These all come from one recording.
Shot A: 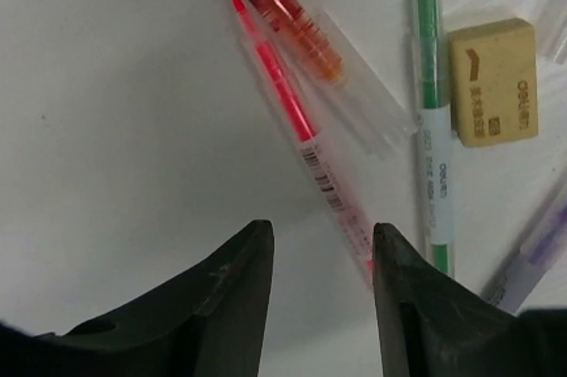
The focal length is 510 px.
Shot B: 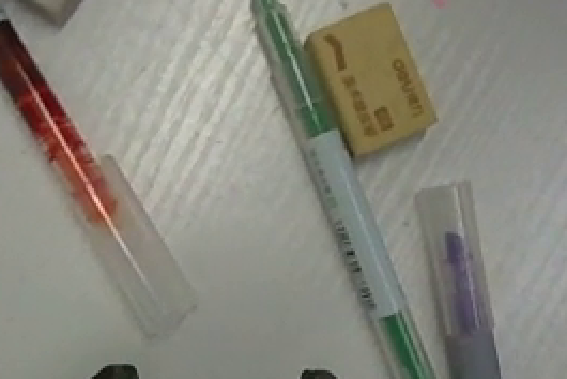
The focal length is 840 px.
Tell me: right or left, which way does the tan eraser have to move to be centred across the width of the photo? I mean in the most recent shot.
left
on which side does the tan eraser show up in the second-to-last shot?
right
